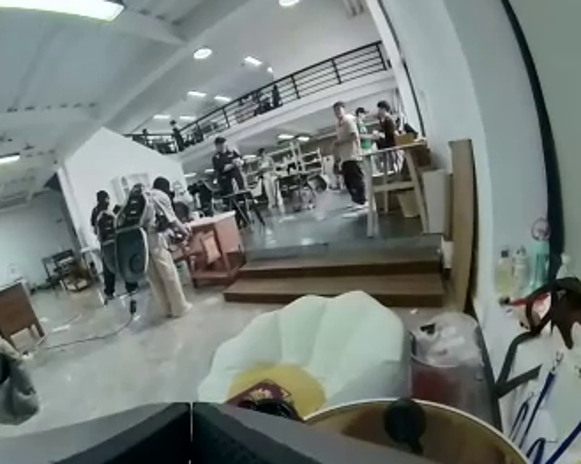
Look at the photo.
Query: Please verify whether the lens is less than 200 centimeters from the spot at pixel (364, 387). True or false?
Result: True.
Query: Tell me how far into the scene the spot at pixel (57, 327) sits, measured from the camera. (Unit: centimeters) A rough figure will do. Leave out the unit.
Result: 236
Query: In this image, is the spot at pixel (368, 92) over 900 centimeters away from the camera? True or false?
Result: False.
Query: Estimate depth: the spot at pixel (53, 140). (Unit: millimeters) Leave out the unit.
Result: 3375
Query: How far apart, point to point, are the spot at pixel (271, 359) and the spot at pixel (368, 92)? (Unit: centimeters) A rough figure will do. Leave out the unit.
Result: 674
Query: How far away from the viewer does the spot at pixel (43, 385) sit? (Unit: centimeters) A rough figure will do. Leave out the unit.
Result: 127
